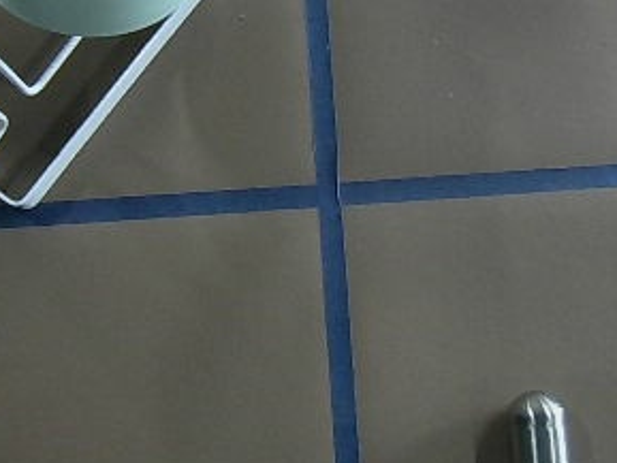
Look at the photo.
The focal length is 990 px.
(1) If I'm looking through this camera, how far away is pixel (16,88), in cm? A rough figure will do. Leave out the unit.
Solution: 42
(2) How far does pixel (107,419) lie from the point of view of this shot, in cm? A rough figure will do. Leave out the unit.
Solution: 41
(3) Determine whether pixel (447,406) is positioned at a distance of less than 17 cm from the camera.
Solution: no
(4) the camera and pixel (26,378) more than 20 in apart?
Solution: no
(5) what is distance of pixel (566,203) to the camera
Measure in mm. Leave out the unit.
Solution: 411
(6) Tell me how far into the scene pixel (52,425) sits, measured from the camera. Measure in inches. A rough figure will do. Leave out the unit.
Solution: 16
